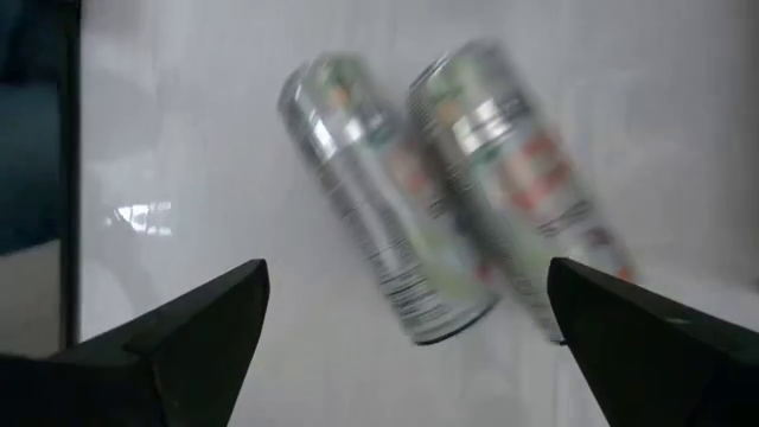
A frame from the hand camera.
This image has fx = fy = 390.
[request] Does aligning the hand with the can at (346, 128) involve moving right? Return a boolean.
[reply] false
[request] What's the depth of the can at (346, 128) in this frame in cm?
[reply] Estimated at 18.9 centimeters.
[request] need the TCP aimed at the can at (346, 128), camera frame up or down?
[reply] Up, as the camera sees it.
